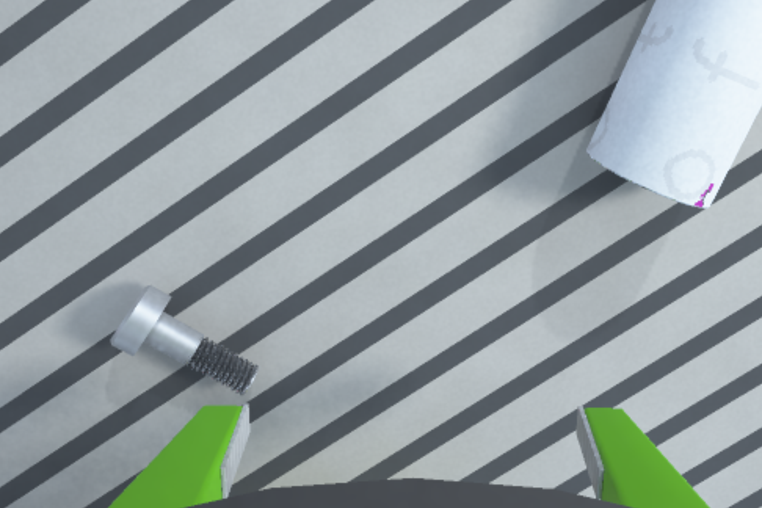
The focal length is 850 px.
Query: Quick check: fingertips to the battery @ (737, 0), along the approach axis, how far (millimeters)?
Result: 9 mm in the pointing direction.
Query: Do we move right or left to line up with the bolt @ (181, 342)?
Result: Left for the bolt @ (181, 342).
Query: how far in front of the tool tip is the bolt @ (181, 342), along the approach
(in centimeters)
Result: 1.8 cm.
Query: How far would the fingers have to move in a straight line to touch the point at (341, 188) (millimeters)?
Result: 40 mm, roughly.
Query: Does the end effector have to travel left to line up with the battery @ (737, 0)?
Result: no
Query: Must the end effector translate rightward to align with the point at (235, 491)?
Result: no
